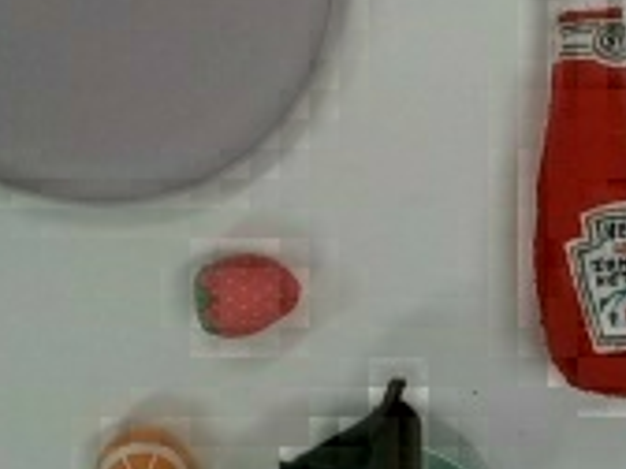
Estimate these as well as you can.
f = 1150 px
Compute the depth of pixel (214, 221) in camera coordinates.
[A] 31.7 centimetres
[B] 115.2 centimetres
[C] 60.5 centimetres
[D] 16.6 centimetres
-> C
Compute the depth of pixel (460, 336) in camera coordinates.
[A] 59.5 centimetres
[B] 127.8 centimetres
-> A
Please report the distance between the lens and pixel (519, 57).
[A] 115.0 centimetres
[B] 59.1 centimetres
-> B
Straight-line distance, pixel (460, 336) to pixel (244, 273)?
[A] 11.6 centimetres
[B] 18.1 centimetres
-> A
